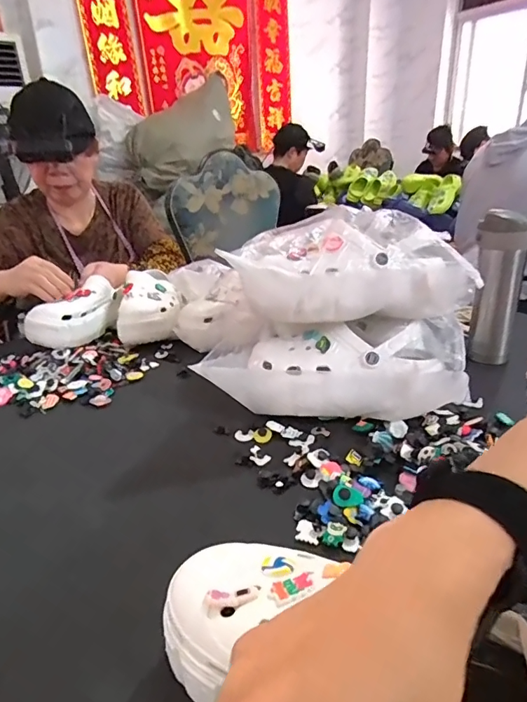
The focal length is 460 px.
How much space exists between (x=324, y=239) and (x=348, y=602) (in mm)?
464

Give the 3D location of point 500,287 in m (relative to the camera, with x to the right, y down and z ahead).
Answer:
(0.349, -0.094, 0.675)

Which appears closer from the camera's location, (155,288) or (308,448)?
(308,448)

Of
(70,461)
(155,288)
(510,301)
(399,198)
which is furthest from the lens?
(399,198)

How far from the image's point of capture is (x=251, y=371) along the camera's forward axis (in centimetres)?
59.2

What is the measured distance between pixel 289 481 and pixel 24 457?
1.156 feet

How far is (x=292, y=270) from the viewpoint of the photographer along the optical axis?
1.798 feet

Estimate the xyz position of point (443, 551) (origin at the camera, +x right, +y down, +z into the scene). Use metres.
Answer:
(0.070, 0.079, 0.179)

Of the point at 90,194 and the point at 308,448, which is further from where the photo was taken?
the point at 90,194

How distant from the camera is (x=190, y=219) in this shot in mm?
1540

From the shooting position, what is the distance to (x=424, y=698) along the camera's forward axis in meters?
0.153

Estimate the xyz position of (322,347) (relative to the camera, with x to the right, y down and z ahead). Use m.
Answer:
(0.074, -0.004, 0.577)

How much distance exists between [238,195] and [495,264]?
3.778 ft

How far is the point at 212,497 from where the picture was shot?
1.630ft

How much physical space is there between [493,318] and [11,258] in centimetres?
97.9

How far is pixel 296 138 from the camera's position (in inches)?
88.99

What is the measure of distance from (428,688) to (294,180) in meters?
2.607

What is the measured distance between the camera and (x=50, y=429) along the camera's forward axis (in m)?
0.633

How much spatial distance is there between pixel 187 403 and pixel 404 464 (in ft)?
1.051

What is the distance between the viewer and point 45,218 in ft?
3.493

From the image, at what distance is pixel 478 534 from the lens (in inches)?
7.08

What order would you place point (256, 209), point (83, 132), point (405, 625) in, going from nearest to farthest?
point (405, 625), point (83, 132), point (256, 209)
